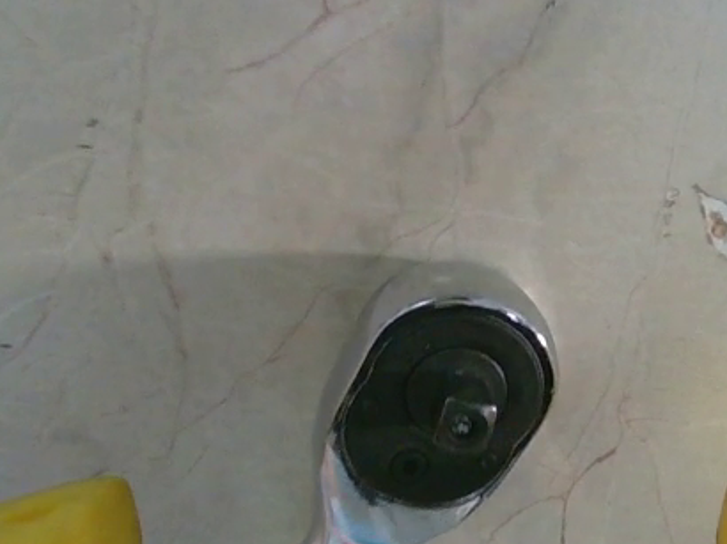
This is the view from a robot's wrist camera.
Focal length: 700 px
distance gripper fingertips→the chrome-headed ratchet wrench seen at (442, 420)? 16 millimeters.
